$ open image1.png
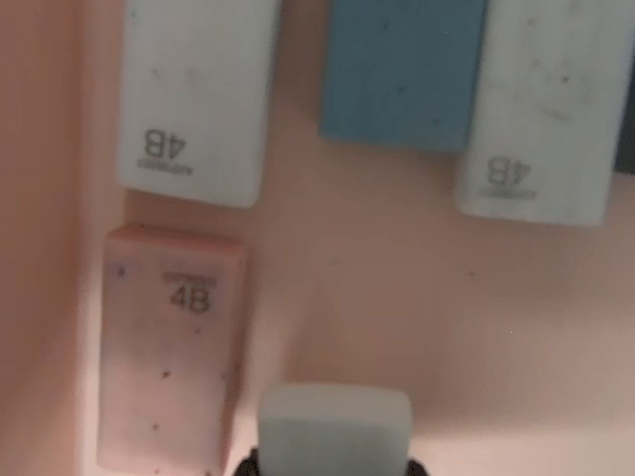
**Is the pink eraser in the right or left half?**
left

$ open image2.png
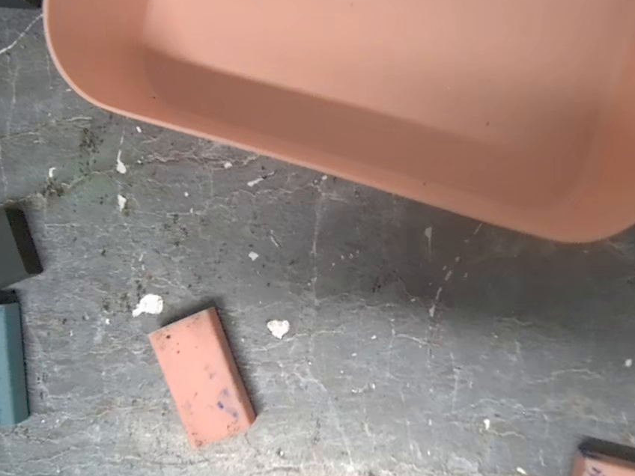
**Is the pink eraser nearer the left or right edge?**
left

